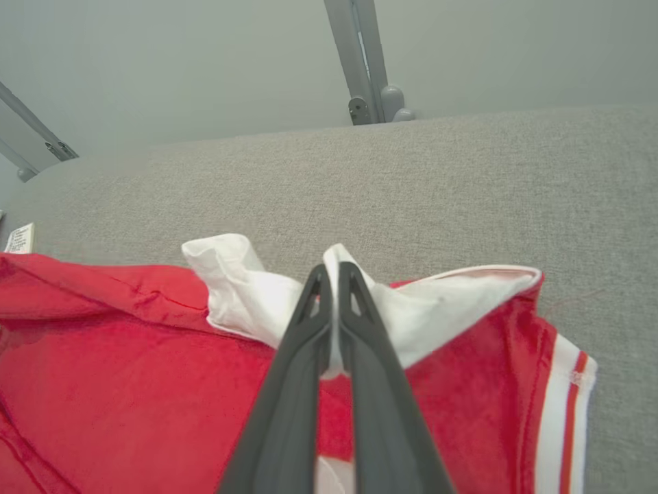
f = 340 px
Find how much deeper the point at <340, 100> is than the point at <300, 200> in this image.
14.5 inches.
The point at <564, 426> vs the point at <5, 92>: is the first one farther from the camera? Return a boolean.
False
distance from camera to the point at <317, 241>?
9.7 inches.
